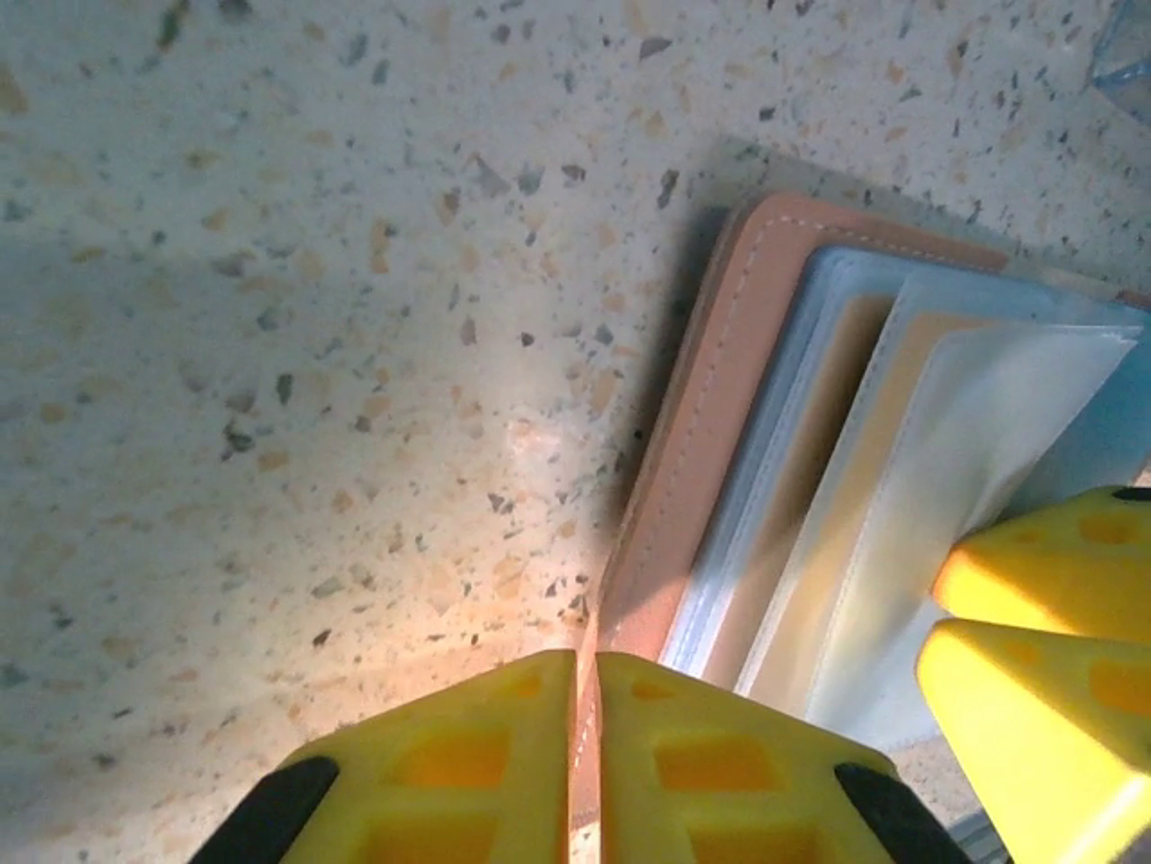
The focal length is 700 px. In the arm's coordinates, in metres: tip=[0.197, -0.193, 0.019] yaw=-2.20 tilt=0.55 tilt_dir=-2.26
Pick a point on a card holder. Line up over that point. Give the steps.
Card holder: at (695, 452)
Going straight down, the gripper lands at: (547, 638)
Gap right in the image ~ 0.021 m
Gap up in the image ~ 0.028 m
Image right, in the arm's axes = (cos(yaw), sin(yaw)) = (cos(-2.20), sin(-2.20)) = (-0.589, -0.808)
Image up, in the arm's axes = (-sin(yaw), cos(yaw)) = (0.808, -0.589)
Move = gap right * image right + gap up * image up = 0.021 * (-0.589, -0.808) + 0.028 * (0.808, -0.589) = (0.010, -0.033) m
Goal = tip + move = (0.197, -0.193) + (0.010, -0.033) = (0.207, -0.226) m
Length of the move = sqrt(0.010**2 + (-0.033)**2) = 0.034 m
Already lined up (within 0.02 m)? 0.034 >= 0.02, so no
